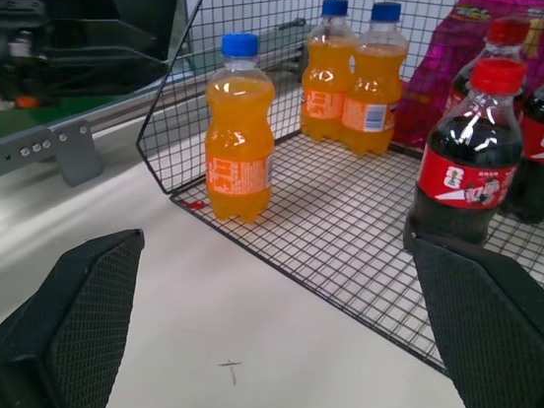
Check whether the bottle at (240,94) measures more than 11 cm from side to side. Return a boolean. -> false
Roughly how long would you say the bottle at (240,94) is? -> Around 15.2 cm, longest side.
